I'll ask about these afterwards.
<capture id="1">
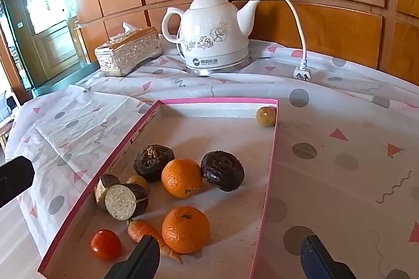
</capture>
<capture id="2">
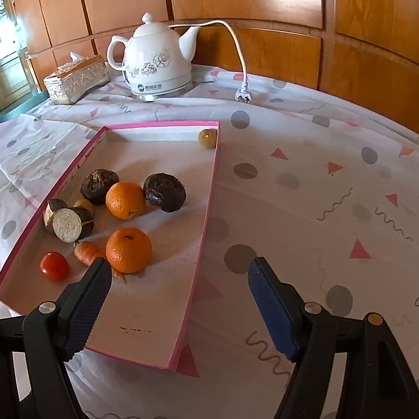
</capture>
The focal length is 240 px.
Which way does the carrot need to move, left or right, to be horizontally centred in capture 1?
Right.
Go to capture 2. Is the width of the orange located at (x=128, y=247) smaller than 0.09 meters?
Yes.
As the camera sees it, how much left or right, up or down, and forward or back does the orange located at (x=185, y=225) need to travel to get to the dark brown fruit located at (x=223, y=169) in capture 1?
Right 0.027 meters, up 0.043 meters, forward 0.047 meters.
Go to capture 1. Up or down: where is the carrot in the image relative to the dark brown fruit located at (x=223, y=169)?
Down.
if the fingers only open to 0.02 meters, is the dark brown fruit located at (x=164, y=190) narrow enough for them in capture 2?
No.
